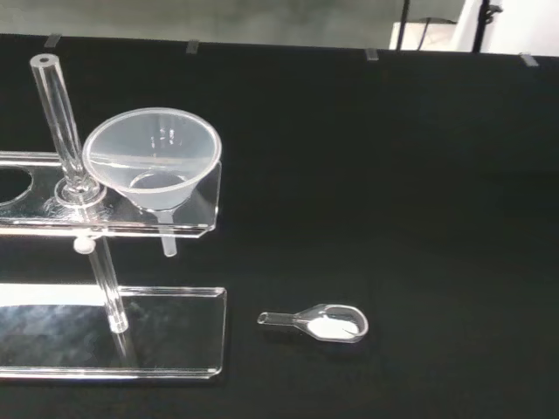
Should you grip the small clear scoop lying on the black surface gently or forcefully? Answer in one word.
Gently
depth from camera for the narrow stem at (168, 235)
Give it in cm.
About 37 cm from the camera.
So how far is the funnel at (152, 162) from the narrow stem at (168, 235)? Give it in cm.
Roughly 6 cm.
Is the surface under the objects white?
No, it's black.
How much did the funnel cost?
I can't tell from the photo.
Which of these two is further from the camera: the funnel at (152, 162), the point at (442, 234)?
It would be the point at (442, 234).
